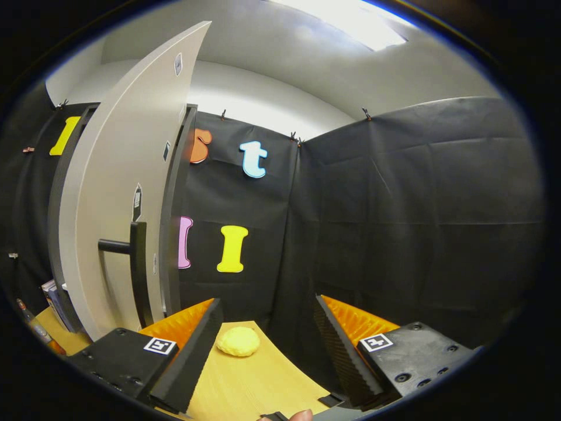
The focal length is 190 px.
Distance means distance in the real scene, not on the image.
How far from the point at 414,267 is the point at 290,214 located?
74.6 cm

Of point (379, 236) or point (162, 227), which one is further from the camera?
point (379, 236)

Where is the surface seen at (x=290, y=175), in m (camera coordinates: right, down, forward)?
(0.066, -0.247, 1.171)

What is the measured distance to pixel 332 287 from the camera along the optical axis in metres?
0.788

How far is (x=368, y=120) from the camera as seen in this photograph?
80.7cm

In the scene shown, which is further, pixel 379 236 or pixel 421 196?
pixel 379 236

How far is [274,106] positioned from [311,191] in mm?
882

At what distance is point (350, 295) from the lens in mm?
704

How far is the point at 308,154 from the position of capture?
3.674 feet

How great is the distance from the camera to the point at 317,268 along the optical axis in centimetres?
88.3

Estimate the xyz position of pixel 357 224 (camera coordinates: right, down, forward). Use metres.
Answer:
(0.337, 0.069, 0.779)

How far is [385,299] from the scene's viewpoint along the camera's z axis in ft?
1.920

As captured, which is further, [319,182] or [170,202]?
[319,182]

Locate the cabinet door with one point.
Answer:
(124, 193)

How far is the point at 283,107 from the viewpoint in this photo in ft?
4.390

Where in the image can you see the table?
[248,386]

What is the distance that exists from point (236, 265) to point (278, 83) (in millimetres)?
1779

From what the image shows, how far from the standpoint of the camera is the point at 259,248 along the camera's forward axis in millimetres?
1022

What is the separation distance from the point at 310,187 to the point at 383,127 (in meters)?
0.552
